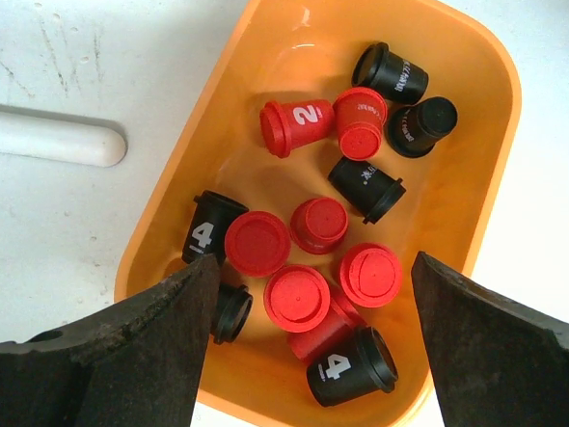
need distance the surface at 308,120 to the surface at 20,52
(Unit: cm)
~19.9 cm.
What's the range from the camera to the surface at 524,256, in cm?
~26.6 cm.
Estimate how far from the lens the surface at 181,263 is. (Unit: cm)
~23.4 cm.
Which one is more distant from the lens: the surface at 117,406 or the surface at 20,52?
The surface at 20,52.
